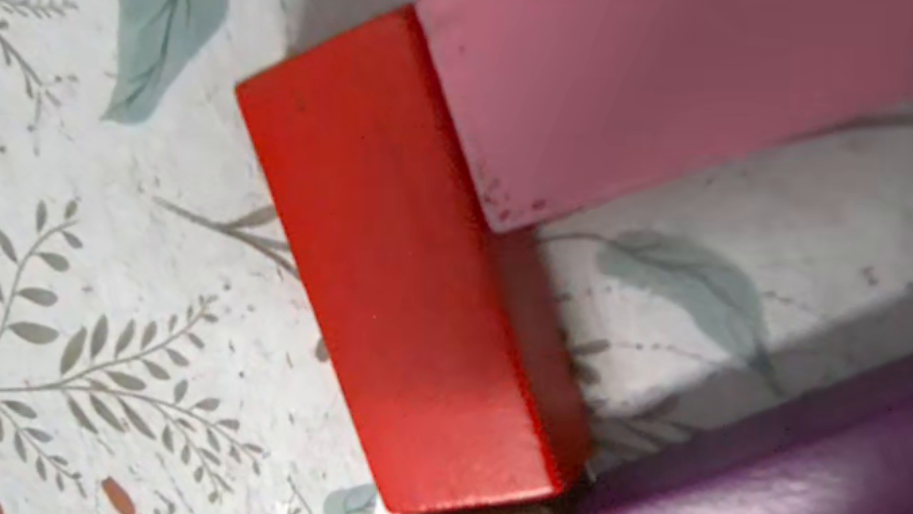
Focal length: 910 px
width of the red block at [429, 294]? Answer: Looks like 1.2 inches.
